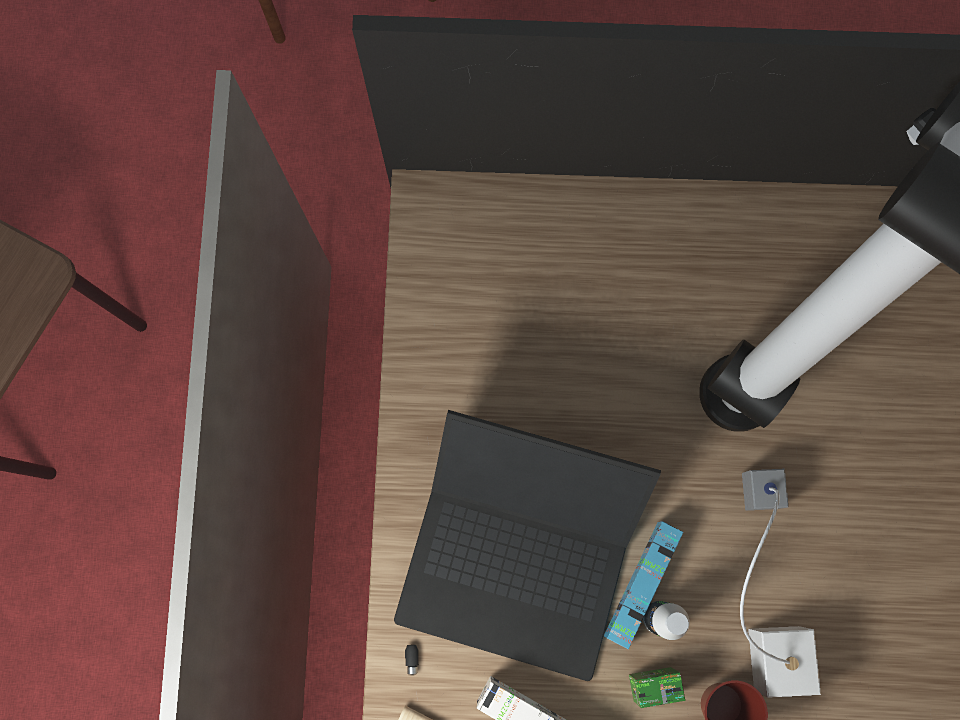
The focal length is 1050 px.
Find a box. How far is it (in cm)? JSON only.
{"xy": [643, 584], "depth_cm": 156.7}
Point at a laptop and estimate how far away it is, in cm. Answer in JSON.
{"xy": [522, 545], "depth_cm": 161.1}
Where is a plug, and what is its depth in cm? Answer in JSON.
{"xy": [411, 659], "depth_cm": 157.3}
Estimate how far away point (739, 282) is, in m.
1.701
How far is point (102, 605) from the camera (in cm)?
227.9
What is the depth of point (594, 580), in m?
1.601
